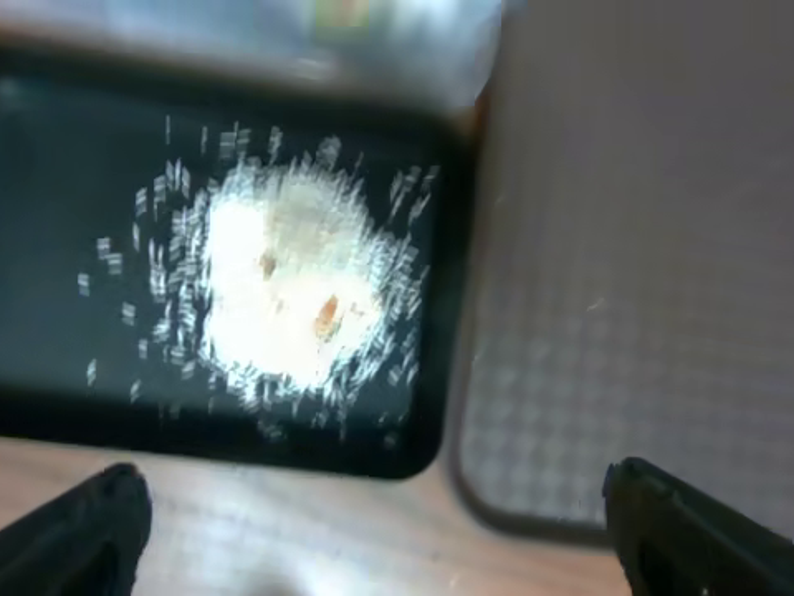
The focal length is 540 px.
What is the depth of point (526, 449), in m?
0.302
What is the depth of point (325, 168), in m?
0.303
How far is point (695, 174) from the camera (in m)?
0.330
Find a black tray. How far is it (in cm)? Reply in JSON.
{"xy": [47, 129], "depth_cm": 28.8}
